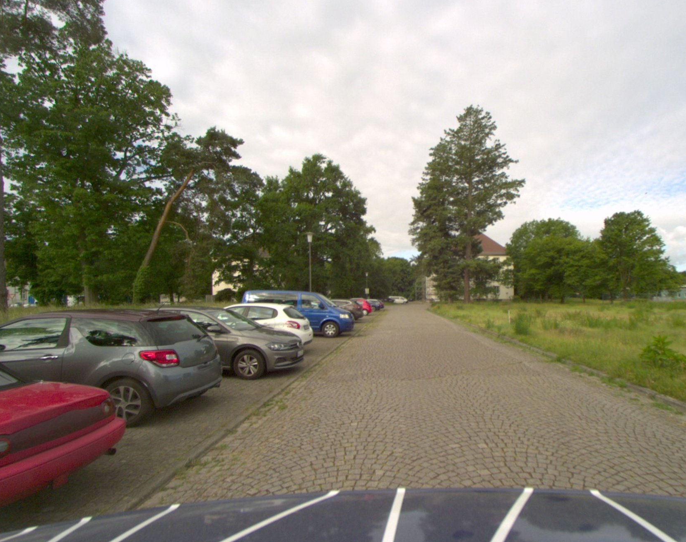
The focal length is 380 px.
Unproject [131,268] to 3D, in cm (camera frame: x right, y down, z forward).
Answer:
(-2062, -3, 4197)

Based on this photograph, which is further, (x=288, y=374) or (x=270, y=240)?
(x=270, y=240)

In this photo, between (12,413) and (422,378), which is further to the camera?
(422,378)

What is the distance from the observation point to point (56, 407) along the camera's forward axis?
145 inches

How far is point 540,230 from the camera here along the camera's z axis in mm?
71564

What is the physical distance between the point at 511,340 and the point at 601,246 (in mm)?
37485

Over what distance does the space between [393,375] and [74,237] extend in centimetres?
4260

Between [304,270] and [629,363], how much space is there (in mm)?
60423

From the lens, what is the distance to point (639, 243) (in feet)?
125

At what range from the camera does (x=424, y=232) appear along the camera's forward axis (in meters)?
54.5

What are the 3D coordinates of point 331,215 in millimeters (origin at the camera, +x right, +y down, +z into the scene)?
(-1213, -8922, 63684)

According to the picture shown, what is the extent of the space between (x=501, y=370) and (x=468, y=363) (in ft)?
3.46

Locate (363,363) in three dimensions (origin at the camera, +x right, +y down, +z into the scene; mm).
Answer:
(601, 2419, 9688)

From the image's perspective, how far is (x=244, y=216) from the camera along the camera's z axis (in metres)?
55.5

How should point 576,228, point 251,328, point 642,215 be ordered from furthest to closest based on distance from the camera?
point 576,228 > point 642,215 > point 251,328

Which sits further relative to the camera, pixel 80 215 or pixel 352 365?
pixel 80 215

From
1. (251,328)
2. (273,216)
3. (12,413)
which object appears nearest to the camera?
(12,413)

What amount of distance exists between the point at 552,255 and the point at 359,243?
104ft

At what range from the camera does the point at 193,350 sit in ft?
19.0

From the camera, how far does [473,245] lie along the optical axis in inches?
2181

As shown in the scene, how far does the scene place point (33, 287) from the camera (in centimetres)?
6196

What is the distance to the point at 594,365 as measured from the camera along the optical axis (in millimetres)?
7418

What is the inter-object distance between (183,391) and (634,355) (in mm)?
9537
